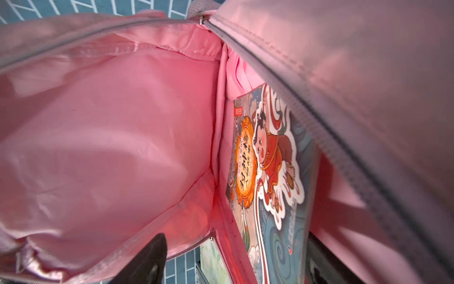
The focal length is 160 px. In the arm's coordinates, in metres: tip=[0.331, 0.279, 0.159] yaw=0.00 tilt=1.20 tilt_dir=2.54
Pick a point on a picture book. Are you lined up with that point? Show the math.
Picture book: at (270, 172)
Spot straight below the gripper: (278, 228)
Offset right in the picture ≈ -0.008 m
Offset up in the picture ≈ 0.036 m
Picture right, in the arm's axes = (cos(yaw), sin(yaw)) = (cos(0.00), sin(0.00)) = (1.000, 0.000)
Picture up, in the arm's axes = (-sin(yaw), cos(yaw)) = (0.000, 1.000)
Move = offset right × picture right + offset up × picture up = -0.008 × (1.000, 0.000) + 0.036 × (0.000, 1.000) = (-0.008, 0.036) m
Goal = tip + move = (0.331, 0.279) + (-0.008, 0.036) = (0.323, 0.315) m
Length of the move = √((-0.008)² + 0.036²) = 0.037 m
Lined up (within 0.02 m)? 0.037 ≥ 0.02, so no
